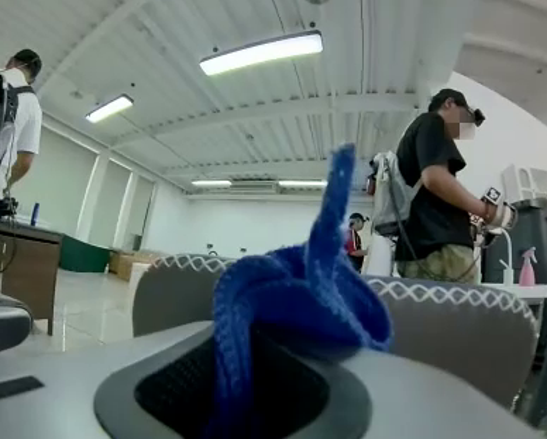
How far off is the spot at (386, 225) from whoever took this picture? [cm] Just the number. Answer: 90
Work out how much farther the spot at (313, 91) lies from the camera than the spot at (337, 55) does. [cm] Just the number. Answer: 55
Tell me which of the spot at (200, 140) and the spot at (333, 61) is more distant from the lens. Answer: spot at (200, 140)
From where this photo was taken, how far away is the spot at (350, 113)? [cm] Just the number. Answer: 277
How far is the spot at (200, 140) located from the spot at (110, 297)? [cm] Just the number. Answer: 308
What depth does the camera see the spot at (110, 297) at? [cm] Just the number. Answer: 224
How far apart are the spot at (313, 91) and the spot at (350, 113) in real space, point to point? [cm] Just the number. Answer: 67
